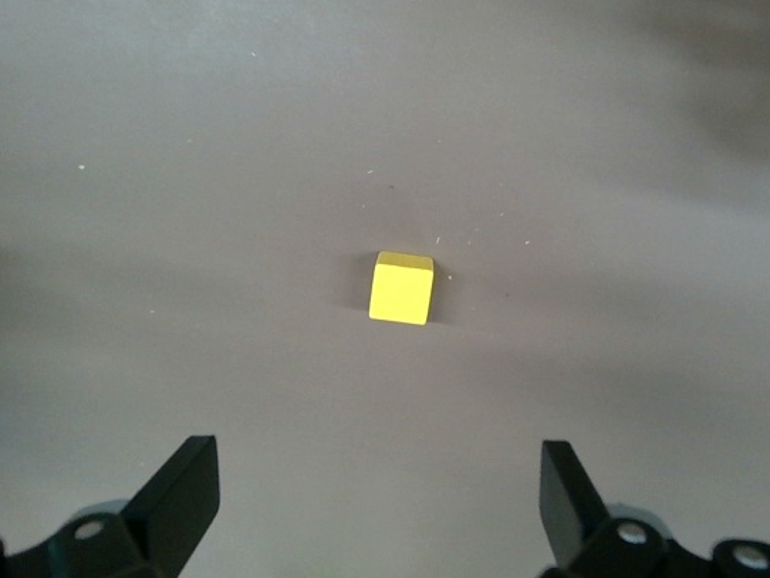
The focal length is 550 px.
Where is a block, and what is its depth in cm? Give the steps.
Location: (404, 276)
Opposite edges: (397, 322), (406, 254)
Apparent size = √((406 - 397)² + (322 - 254)²) = 69 px
Real size ≈ 6.0 cm
Depth = focal length · real size / apparent size = 550 · 6.0 / 69 = 47.8 cm
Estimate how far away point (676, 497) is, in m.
0.560
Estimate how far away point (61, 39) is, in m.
0.473
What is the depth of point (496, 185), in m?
0.491
